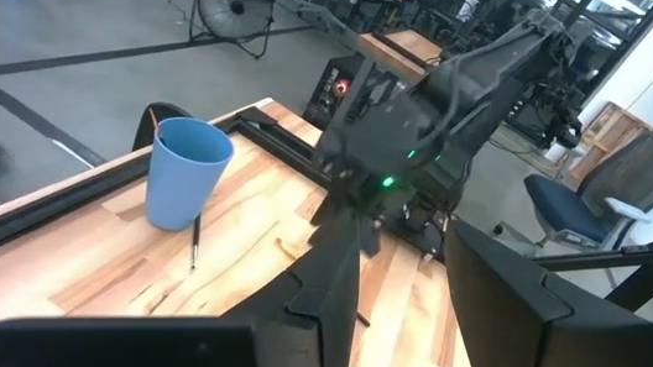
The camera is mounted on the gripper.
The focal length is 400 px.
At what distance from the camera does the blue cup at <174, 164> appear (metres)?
It's roughly 0.420 m from the lens.

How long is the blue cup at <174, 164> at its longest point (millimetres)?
I make the blue cup at <174, 164> about 137 mm.

